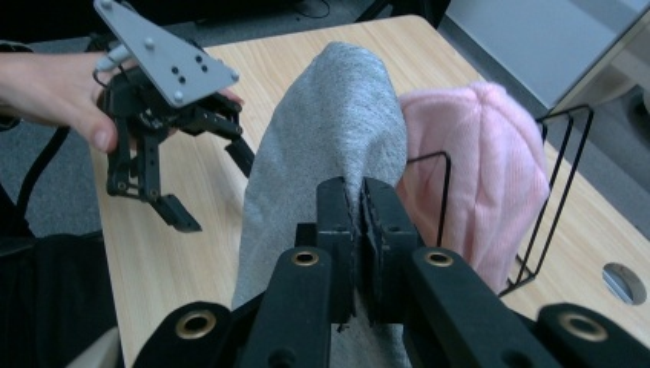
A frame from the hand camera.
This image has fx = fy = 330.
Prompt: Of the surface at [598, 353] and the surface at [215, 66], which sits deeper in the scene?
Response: the surface at [215, 66]

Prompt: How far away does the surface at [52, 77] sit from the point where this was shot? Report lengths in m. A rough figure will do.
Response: 0.24 m

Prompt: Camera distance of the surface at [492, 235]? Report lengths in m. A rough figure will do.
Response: 0.23 m

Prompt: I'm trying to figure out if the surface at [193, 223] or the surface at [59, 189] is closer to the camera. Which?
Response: the surface at [193, 223]

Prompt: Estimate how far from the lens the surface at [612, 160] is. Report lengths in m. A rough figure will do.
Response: 1.35 m

